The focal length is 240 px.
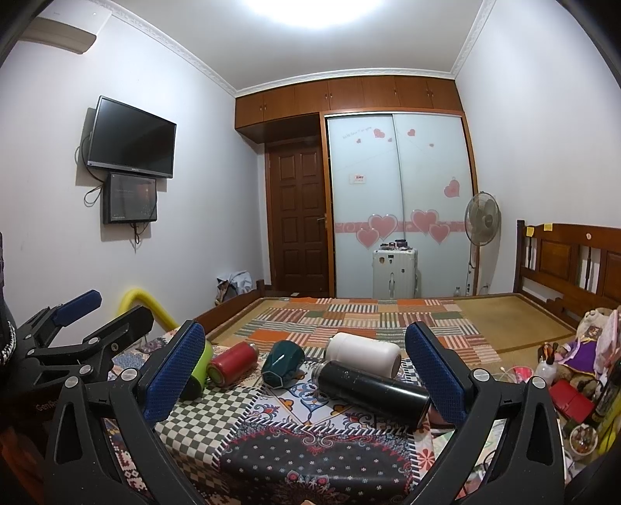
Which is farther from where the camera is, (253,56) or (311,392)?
(253,56)

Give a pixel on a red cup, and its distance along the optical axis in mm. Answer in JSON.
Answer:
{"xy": [232, 362], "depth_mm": 424}

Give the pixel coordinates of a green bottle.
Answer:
[200,363]

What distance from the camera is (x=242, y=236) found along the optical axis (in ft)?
8.955

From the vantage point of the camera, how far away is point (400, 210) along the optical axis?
2148 millimetres

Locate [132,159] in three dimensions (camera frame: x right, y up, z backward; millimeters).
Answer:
(-1045, 599, -1102)

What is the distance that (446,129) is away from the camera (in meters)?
1.866

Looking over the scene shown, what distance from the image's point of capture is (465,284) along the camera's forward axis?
2.016 meters

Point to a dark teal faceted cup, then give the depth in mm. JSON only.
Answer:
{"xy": [282, 363], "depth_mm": 415}

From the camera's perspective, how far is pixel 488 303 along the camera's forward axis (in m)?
1.156

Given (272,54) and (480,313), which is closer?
(480,313)

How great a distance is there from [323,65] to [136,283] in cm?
258.6

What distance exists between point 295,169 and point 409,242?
1.702 meters

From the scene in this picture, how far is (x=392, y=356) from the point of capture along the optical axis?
1.218 feet

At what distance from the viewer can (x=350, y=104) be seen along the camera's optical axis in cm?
208.3

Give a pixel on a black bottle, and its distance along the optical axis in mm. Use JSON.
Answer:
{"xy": [373, 390], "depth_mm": 309}

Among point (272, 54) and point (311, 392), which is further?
point (272, 54)

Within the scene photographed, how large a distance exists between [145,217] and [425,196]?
233.8cm

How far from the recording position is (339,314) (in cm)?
130.1

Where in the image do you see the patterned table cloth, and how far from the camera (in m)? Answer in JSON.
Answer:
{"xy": [311, 439], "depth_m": 0.269}

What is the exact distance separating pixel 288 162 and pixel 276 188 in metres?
0.384

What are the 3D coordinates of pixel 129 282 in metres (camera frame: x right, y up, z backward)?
(-1.085, -0.151, -1.210)

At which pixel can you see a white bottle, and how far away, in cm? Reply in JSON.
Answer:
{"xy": [364, 354], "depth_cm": 39.4}
